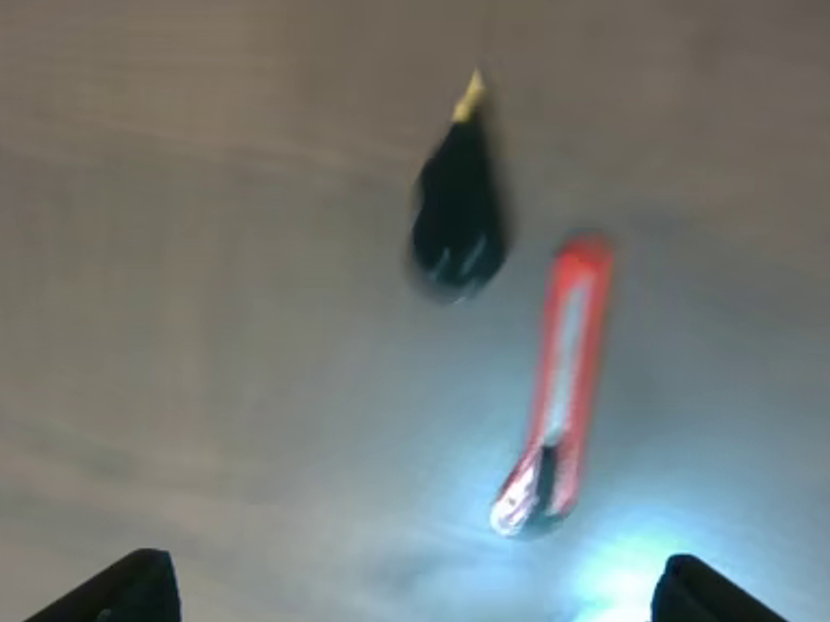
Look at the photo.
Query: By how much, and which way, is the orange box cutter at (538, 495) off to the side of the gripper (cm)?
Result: right 6.5 cm
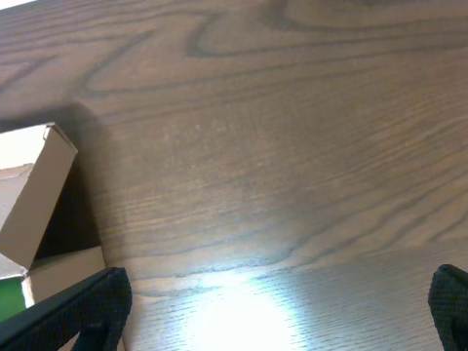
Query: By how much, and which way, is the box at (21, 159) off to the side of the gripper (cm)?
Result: left 26.0 cm
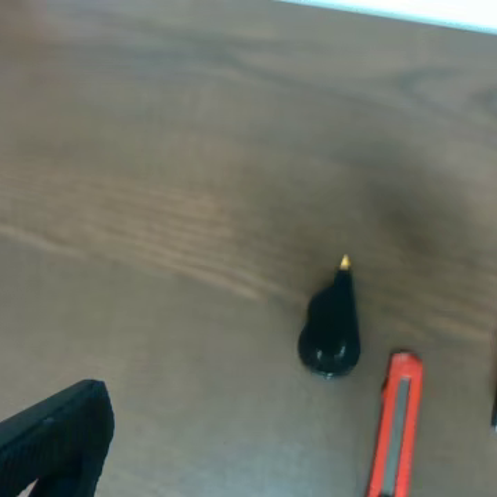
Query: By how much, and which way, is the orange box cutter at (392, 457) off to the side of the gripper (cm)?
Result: right 5.4 cm
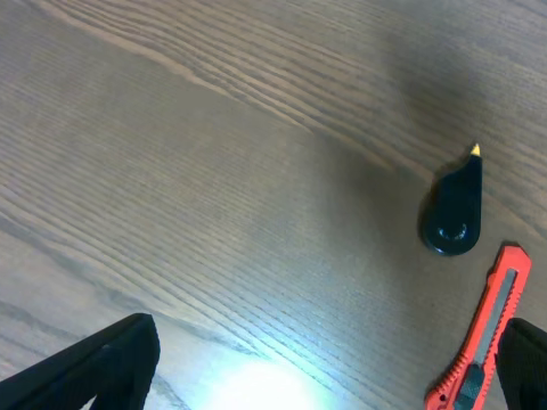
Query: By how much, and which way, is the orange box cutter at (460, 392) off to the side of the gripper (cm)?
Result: right 10.2 cm
